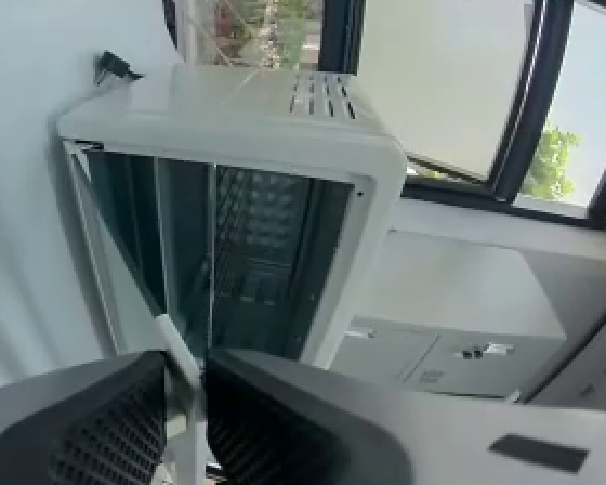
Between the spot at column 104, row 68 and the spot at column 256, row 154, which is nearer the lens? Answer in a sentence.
Comparing the spot at column 256, row 154 and the spot at column 104, row 68, the smaller distance from the camera belongs to the spot at column 256, row 154.
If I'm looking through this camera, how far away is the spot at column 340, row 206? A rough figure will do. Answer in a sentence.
The camera's distance to the spot at column 340, row 206 comes out to 25 centimeters.
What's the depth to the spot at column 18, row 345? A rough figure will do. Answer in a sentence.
The camera's distance to the spot at column 18, row 345 comes out to 22 centimeters.
